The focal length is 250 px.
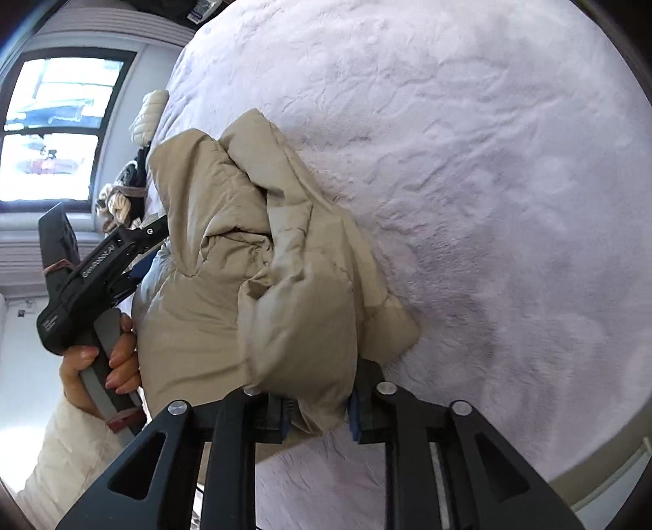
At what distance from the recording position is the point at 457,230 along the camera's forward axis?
0.363 feet

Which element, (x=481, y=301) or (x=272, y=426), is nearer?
(x=272, y=426)

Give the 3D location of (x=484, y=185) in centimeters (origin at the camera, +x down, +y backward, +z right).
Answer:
(-4.5, -9.6, 8.0)

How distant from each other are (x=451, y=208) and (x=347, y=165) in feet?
0.255

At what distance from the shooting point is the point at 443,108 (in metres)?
0.106

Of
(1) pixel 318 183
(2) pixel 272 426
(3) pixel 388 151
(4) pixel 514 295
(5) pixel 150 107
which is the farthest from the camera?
(5) pixel 150 107

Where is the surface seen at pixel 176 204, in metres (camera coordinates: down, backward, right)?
(-0.052, -0.149, -0.101)

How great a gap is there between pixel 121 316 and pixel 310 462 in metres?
0.208

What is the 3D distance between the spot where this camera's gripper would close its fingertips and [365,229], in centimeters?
7.1

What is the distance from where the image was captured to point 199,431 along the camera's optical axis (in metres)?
0.065

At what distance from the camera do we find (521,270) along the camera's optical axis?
8.8 centimetres

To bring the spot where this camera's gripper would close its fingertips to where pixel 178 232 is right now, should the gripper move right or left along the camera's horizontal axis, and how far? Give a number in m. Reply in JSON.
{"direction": "left", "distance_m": 0.099}

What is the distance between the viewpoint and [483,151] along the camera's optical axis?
9.4 centimetres

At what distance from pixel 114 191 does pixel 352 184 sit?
3.579 feet

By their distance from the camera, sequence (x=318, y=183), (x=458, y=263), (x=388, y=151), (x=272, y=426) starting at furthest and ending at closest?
(x=318, y=183)
(x=388, y=151)
(x=458, y=263)
(x=272, y=426)

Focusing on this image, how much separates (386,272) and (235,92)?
357 millimetres

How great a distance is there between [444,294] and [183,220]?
170 mm

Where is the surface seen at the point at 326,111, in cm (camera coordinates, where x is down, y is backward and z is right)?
(-13.3, -16.9, 0.5)

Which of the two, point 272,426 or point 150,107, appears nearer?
point 272,426

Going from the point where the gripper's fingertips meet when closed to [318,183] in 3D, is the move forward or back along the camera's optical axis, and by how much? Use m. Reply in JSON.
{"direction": "forward", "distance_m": 0.044}

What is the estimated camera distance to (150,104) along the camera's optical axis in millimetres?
706

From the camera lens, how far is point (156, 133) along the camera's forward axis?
74.1 cm

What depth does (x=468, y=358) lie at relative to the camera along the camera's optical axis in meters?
0.107

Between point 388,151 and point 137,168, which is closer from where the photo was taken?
point 388,151

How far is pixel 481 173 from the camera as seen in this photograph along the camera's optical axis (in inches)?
3.81

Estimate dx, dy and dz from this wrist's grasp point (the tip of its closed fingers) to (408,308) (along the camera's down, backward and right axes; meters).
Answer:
(-0.020, 0.001, 0.046)
